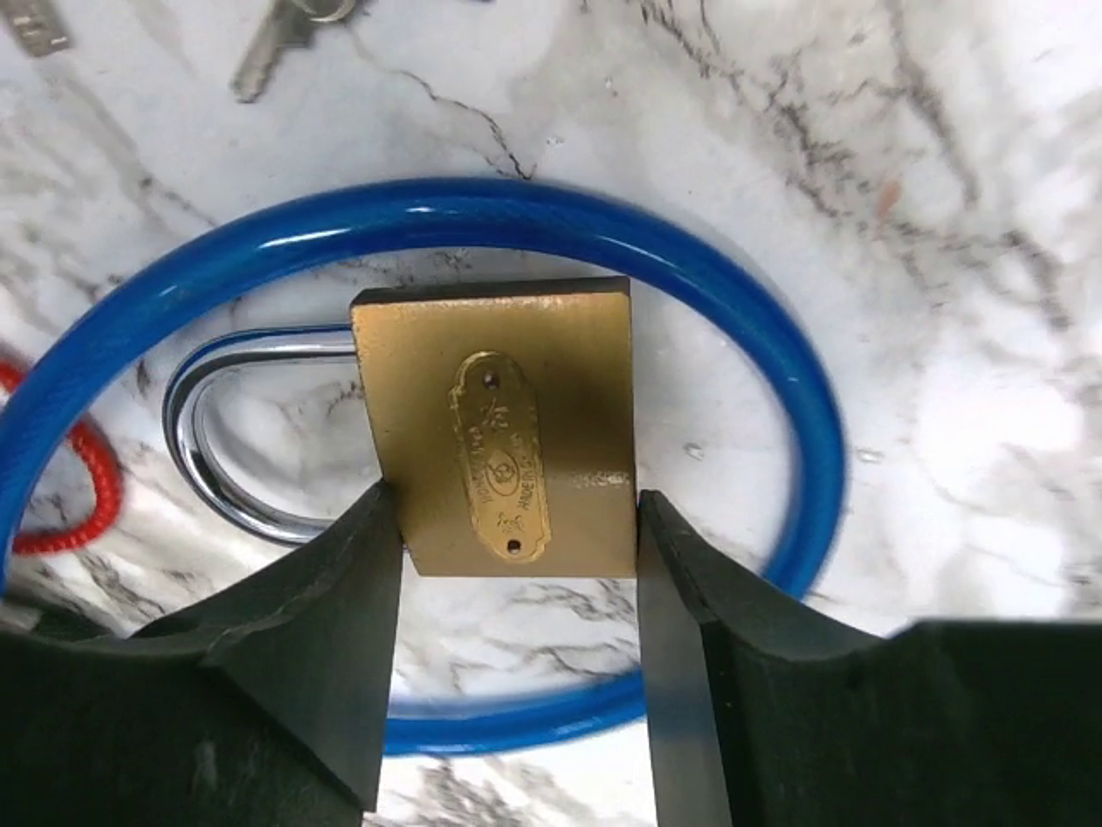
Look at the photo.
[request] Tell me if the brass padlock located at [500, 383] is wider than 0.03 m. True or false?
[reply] true
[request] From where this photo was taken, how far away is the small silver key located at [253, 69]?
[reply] 0.115 m
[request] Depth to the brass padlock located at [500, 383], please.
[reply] 0.124 m
